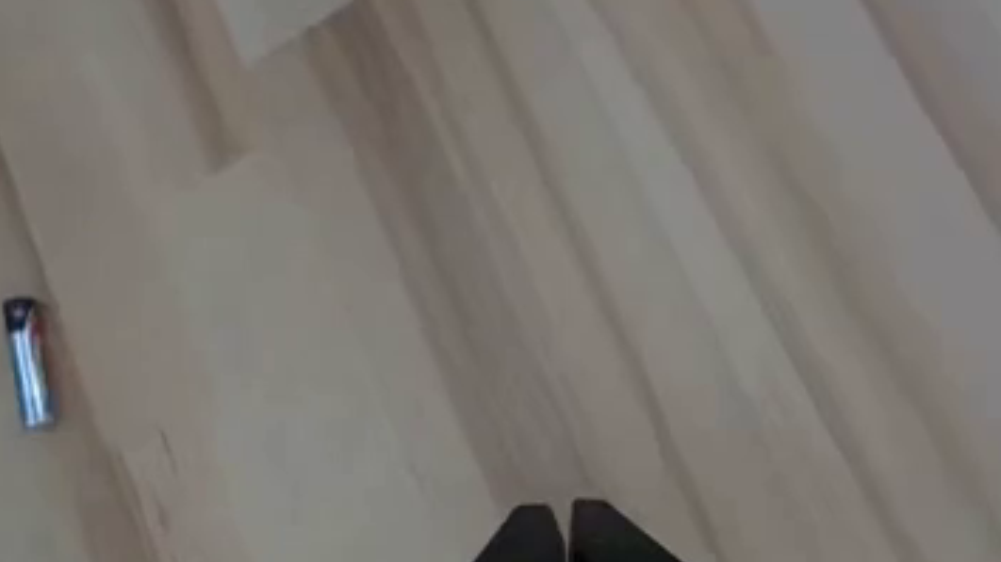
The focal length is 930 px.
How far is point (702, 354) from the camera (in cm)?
24.4
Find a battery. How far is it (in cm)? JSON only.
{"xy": [26, 331], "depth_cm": 30.0}
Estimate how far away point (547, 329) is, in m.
0.256
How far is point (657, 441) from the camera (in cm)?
24.7
